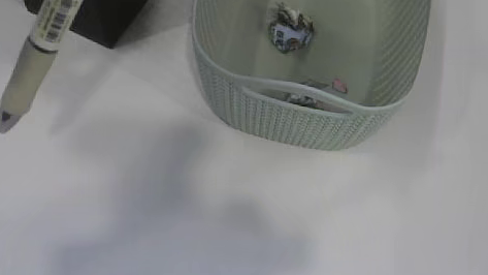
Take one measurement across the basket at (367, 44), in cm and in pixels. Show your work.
Real size ≈ 14.6 cm
Edges: (197, 62), (420, 62)
Size in pixels = 420 - 197 = 223 px
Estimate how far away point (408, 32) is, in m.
0.39
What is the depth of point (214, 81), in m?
0.32
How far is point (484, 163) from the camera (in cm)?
42.5
